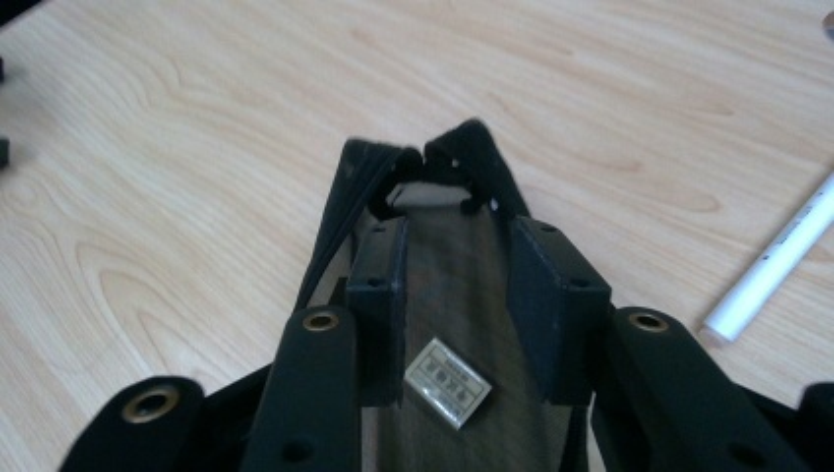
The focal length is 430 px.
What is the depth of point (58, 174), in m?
0.28
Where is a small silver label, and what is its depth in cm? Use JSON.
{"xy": [449, 382], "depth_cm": 18.2}
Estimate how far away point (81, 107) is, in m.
0.30
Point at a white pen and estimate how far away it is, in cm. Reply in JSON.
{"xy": [777, 260], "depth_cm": 19.0}
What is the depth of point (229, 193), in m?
0.25
